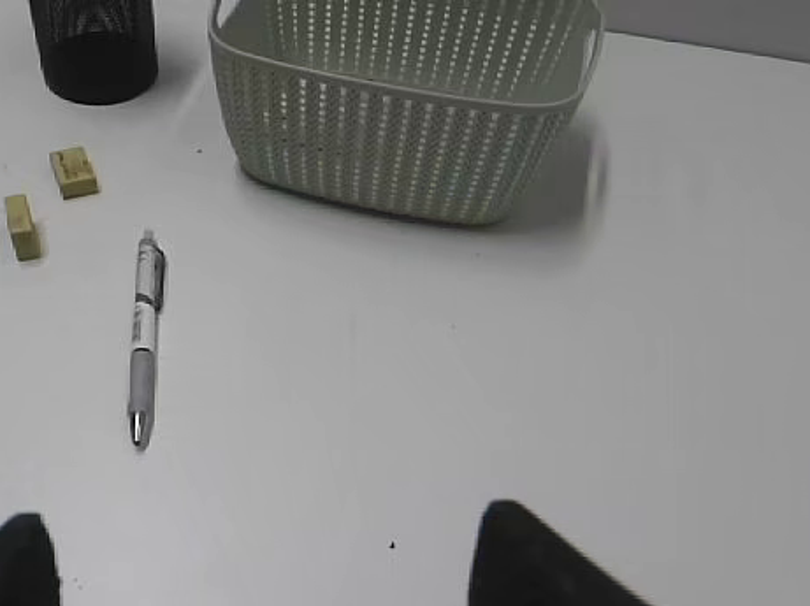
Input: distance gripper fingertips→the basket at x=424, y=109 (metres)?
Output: 0.363
